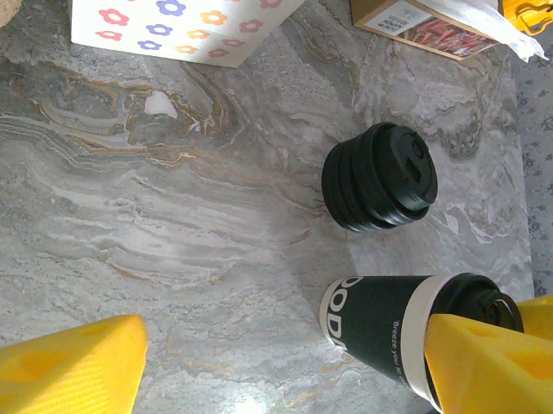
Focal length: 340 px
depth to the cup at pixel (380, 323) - 0.22 m
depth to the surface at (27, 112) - 0.19 m
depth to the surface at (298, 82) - 0.30 m
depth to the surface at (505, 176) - 0.52 m
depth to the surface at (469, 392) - 0.07 m
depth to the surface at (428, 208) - 0.29 m
